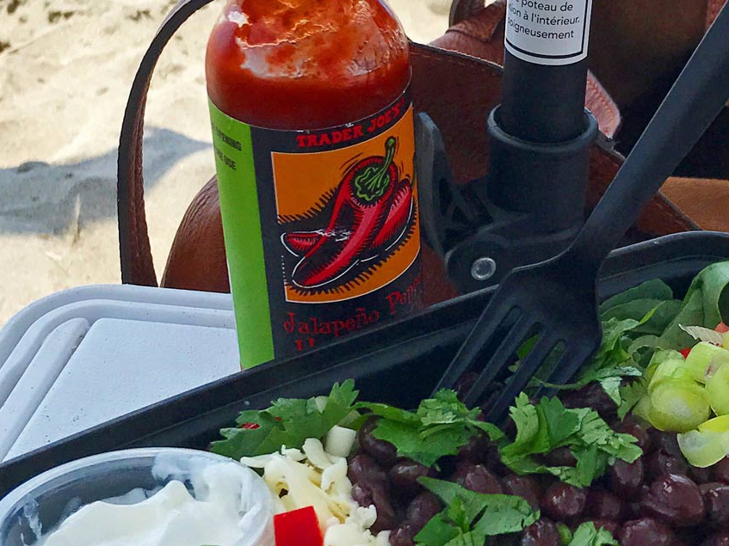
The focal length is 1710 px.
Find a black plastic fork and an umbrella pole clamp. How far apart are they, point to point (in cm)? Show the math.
Black plastic fork: pixel (660, 150), depth ≈ 38.9 cm
Umbrella pole clamp: pixel (501, 201), depth ≈ 41.6 cm
Difference across the image ≈ 3.8 cm
Depth difference = 41.6 - 38.9 = 2.7 cm
Distance = √(difference across the image² + depth difference²) = √(3.8² + 2.7²) = 4.7 cm
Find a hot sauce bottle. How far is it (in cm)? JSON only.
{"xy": [304, 59], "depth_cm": 38.7}
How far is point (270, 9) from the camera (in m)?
0.39
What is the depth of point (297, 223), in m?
0.39
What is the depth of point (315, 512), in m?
0.36
